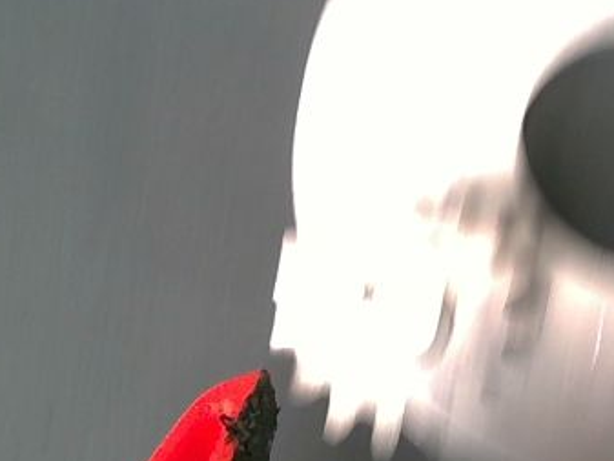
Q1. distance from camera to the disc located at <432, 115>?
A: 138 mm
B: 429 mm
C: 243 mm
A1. A: 138 mm

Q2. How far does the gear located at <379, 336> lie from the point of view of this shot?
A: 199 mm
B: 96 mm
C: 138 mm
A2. C: 138 mm

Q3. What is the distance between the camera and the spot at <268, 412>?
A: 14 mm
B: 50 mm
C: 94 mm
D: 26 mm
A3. C: 94 mm

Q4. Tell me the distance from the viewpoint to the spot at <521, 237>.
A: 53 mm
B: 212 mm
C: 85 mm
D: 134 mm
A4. D: 134 mm

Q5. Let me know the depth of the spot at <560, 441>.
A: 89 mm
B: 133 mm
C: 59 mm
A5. B: 133 mm

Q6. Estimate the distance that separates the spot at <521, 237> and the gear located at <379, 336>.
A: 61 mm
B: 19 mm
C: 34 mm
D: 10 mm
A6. C: 34 mm

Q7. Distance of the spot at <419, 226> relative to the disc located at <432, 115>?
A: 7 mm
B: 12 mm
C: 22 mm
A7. C: 22 mm

